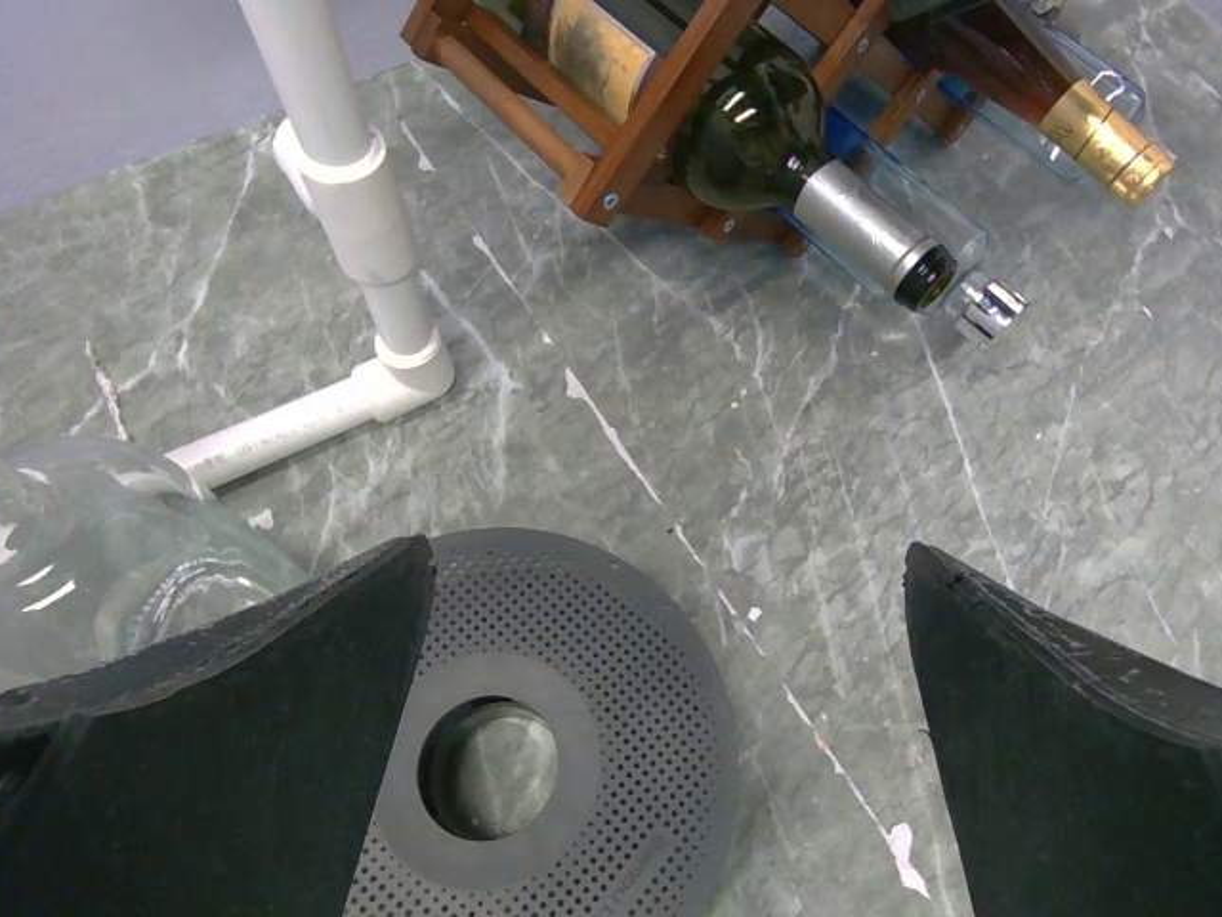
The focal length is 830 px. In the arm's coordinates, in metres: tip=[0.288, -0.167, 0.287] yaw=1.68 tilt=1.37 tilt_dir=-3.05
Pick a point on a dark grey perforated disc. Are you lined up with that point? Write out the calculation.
Dark grey perforated disc: pixel (655, 707)
Going straight down, the gripper lands at: (644, 746)
Error right in the image ~ 0.005 m
Error up in the image ~ 0.016 m
Image right, in the arm's axes = (cos(yaw), sin(yaw)) = (cos(1.68), sin(1.68)) = (-0.109, 0.994)
Image up, in the arm's axes = (-sin(yaw), cos(yaw)) = (-0.994, -0.109)
Move = error right * image right + error up * image up = 0.005 * (-0.109, 0.994) + 0.016 * (-0.994, -0.109) = (-0.016, 0.003) m
New position = tip + move = (0.288, -0.167) + (-0.016, 0.003) = (0.272, -0.164) m
Distance to move = sqrt((-0.016)**2 + 0.003**2) = 0.016 m
Lined up (within 0.02 m)? 0.016 < 0.02, so yes
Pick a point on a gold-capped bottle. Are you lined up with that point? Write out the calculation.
Gold-capped bottle: pixel (1102, 138)
Going straight down, the gripper lands at: (644, 746)
Error right in the image ~ 0.211 m
Error up in the image ~ 0.275 m
Image right, in the arm's axes = (cos(yaw), sin(yaw)) = (cos(1.68), sin(1.68)) = (-0.109, 0.994)
Image up, in the arm's axes = (-sin(yaw), cos(yaw)) = (-0.994, -0.109)
Move = error right * image right + error up * image up = 0.211 * (-0.109, 0.994) + 0.275 * (-0.994, -0.109) = (-0.296, 0.180) m
New position = tip + move = (0.288, -0.167) + (-0.296, 0.180) = (-0.008, 0.013) m
Distance to move = sqrt((-0.296)**2 + 0.180**2) = 0.346 m
Lined up (within 0.02 m)? 0.346 >= 0.02, so no
